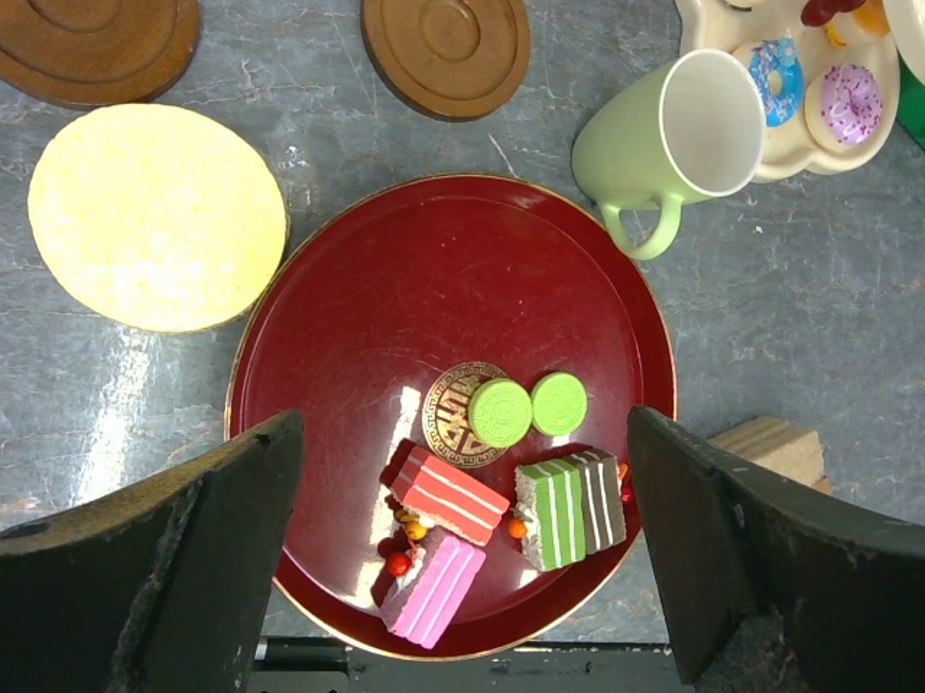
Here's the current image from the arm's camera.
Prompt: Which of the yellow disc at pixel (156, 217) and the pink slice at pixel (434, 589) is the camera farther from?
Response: the pink slice

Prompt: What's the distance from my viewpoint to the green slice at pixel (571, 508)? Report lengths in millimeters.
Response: roughly 373 mm

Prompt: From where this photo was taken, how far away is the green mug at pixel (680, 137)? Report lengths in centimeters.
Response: roughly 37.4 cm

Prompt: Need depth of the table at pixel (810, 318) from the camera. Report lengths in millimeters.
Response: roughly 507 mm

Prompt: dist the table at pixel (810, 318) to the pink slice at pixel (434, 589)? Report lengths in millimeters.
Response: roughly 407 mm

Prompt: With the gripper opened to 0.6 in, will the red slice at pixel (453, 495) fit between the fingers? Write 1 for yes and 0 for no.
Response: 0

